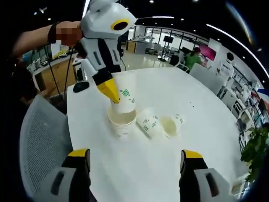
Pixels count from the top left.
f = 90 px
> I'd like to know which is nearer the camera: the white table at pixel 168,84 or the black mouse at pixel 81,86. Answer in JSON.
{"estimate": "black mouse"}
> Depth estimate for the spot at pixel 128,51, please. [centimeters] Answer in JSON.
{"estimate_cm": 424.1}
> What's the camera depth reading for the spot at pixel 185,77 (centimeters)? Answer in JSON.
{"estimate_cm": 76.0}
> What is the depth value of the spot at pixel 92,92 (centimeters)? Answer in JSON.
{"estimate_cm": 40.7}
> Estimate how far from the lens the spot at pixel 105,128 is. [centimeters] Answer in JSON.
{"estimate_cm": 28.4}
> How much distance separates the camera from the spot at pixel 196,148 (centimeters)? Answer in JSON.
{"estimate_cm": 25.6}
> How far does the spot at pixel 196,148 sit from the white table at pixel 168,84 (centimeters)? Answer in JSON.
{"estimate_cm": 44.7}
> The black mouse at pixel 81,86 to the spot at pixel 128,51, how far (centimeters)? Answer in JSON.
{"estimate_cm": 488.9}
